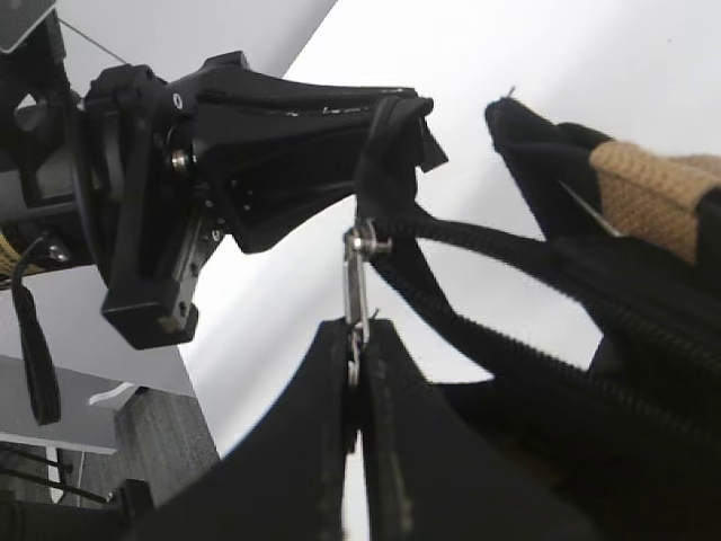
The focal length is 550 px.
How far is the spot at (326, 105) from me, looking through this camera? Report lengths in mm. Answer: 215 mm
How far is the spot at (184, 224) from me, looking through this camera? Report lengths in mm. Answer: 218 mm
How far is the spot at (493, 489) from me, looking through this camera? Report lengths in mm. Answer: 63 mm
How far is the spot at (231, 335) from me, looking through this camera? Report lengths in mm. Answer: 514 mm
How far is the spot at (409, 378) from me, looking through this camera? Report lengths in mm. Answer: 92 mm
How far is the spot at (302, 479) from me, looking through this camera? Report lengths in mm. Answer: 65 mm
